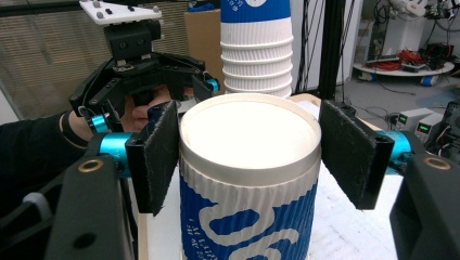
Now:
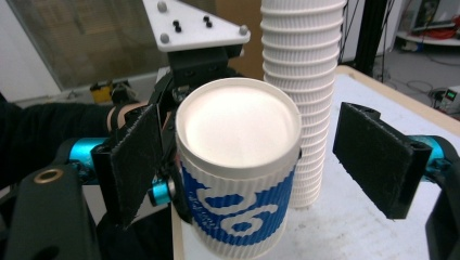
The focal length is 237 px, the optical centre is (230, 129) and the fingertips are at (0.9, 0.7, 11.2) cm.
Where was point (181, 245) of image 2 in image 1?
out of view
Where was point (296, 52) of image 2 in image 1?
[255, 81]
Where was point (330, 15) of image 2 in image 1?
[282, 49]
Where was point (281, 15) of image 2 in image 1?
[238, 49]
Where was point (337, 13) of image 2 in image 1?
[288, 47]
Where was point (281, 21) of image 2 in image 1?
[239, 54]
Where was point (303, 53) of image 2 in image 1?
[260, 82]
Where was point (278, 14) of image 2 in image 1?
[236, 48]
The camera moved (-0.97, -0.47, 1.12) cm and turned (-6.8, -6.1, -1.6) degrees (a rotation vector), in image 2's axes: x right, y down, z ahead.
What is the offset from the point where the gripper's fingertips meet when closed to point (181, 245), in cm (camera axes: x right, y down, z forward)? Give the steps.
Match in image 1: out of view, so can't triangulate
Depth by eye ≈ 32.0 cm
Right of the camera = (x - centre x) * depth / focal length = (181 - 230) * 32.0 / 237 = -6.6 cm
Down from the camera = (y - centre y) * depth / focal length = (245 - 129) * 32.0 / 237 = 15.7 cm
Offset = (right, down, depth) - fingertips = (-6.6, 15.7, 32.0) - (0.9, 0.7, 11.2) = (-7.5, 15.0, 20.8) cm
Is that point where the fingertips would close? no
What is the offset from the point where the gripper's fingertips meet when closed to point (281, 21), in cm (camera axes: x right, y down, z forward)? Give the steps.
Match in image 1: (239, 54)
Lens distortion: small
With the camera's turn undone = (239, 54) rotated by (6.8, 6.1, 1.6) degrees = (268, 21)
Parallax in x = 268 - 281 = -13 px
Pixels from centre = 268 - 230 = 38 px
Depth = (focal length * move right - pixels from centre * move ahead) / parallax = (237 * (-0.97) - 38 * 1.12) / (-13) = (-229.89 - 42.56) / (-13) = -272.45 / (-13) = 21.0 cm
Right of the camera ≈ 4.6 cm
Down from the camera ≈ -9.7 cm
Offset = (right, down, depth) - fingertips = (4.6, -9.7, 21.0) - (0.9, 0.7, 11.2) = (3.7, -10.4, 9.8) cm
Is that point where the fingertips would close? no
